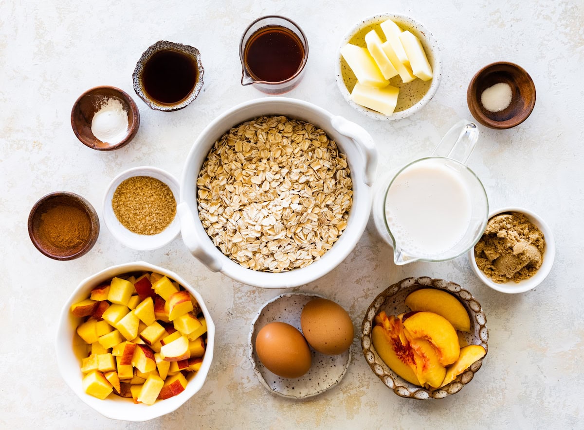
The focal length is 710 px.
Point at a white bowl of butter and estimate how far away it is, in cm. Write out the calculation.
Location: (379, 81)
Opposite edges: (371, 117), (407, 17)
Size in pixels = sqrt((407 - 371)**2 + (117 - 17)**2) = 106 px
Actual size ~ 10.5 cm
Depth = focal length * actual size / size in pixels = 710 * 10.5 / 106 = 70.3 cm
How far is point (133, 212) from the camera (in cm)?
71.3
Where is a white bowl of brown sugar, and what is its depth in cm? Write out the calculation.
Location: (513, 251)
Opposite edges: (491, 287), (536, 214)
Size in pixels = sqrt((536 - 491)**2 + (287 - 214)**2) = 86 px
Actual size ~ 8.5 cm
Depth = focal length * actual size / size in pixels = 710 * 8.5 / 86 = 70.2 cm
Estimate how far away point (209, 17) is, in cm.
72.7
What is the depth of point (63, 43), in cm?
73.6
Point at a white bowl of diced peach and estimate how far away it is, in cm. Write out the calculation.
Location: (135, 342)
Opposite edges: (69, 385), (201, 298)
Size in pixels = sqrt((201 - 69)**2 + (385 - 298)**2) = 158 px
Actual size ~ 15.3 cm
Depth = focal length * actual size / size in pixels = 710 * 15.3 / 158 = 68.8 cm
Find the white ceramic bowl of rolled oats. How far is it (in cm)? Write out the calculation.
Location: (277, 192)
Opposite edges: (187, 246), (370, 136)
Size in pixels = sqrt((370 - 187)**2 + (246 - 136)**2) = 214 px
Actual size ~ 19.8 cm
Depth = focal length * actual size / size in pixels = 710 * 19.8 / 214 = 65.7 cm
